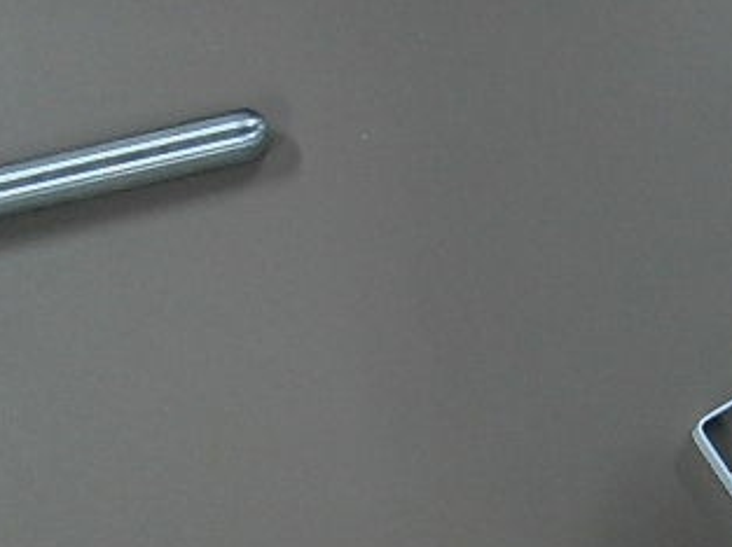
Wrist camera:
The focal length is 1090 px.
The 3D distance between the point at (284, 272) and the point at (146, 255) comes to 0.065 m.
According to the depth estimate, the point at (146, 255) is 0.496 m from the camera.
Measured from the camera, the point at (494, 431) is 0.448 m away.
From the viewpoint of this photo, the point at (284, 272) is 0.484 m away.
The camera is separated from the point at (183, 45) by 0.531 m.
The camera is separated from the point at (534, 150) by 0.488 m.
